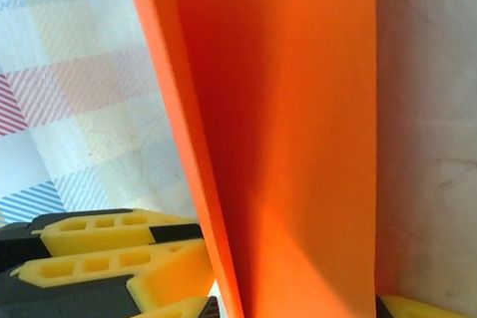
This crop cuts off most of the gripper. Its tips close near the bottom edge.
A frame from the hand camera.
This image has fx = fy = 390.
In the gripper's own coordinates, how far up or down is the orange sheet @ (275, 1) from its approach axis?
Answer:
68 mm up
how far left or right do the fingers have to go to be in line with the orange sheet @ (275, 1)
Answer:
4 mm to the left
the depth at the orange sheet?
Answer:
About 77 mm
